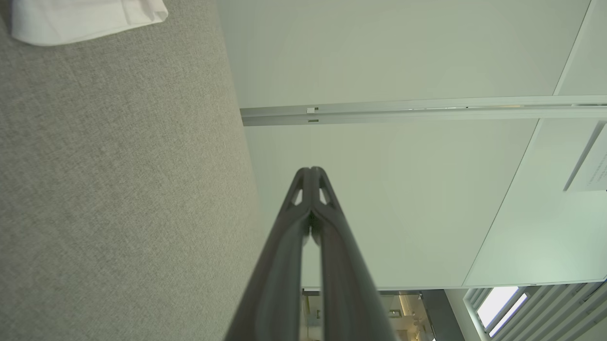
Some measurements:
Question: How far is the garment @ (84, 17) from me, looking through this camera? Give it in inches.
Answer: 5.1 in

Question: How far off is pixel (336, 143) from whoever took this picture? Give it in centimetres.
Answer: 81.1 cm

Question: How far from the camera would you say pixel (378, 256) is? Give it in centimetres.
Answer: 113.4 cm

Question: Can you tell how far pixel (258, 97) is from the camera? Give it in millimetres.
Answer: 731 mm

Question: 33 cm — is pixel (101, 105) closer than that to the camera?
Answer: Yes

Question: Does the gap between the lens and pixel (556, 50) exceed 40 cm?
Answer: Yes

